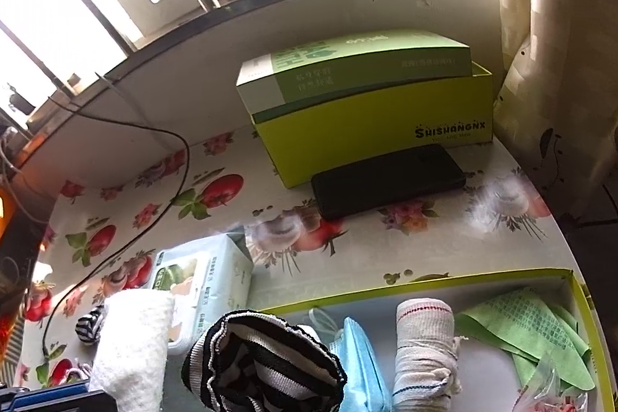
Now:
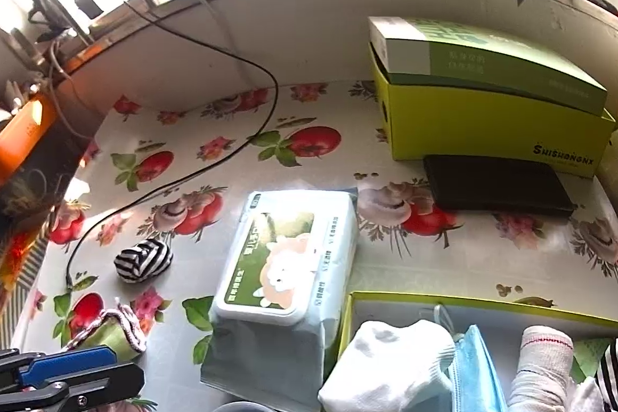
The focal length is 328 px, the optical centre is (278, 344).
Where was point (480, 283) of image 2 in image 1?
[368, 278]
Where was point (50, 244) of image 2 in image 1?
[27, 322]
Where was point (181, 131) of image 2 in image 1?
[121, 204]
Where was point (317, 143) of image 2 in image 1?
[224, 191]
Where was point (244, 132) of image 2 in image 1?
[168, 195]
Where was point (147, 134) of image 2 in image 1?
[93, 212]
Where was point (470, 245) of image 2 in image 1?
[356, 246]
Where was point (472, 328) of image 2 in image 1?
[346, 320]
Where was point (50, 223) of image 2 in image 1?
[25, 303]
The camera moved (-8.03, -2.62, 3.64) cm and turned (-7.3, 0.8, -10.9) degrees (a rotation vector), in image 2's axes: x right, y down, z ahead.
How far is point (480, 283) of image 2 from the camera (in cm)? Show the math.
In image 1: (368, 278)
Lens distortion: too large to triangulate
Depth ≈ 23.1 cm
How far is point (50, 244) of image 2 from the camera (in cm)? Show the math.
In image 1: (27, 322)
Lens distortion: too large to triangulate
Depth ≈ 39.4 cm
